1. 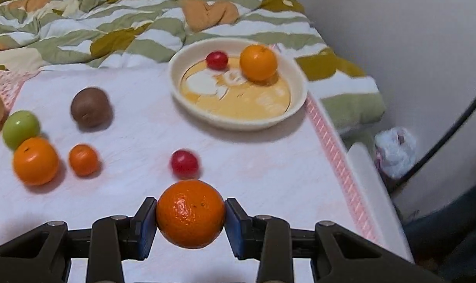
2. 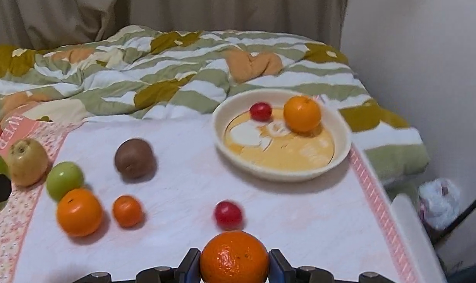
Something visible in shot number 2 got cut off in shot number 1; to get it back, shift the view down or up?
up
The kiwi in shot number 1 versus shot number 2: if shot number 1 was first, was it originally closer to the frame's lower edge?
no
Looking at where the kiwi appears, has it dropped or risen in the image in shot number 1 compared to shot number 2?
risen
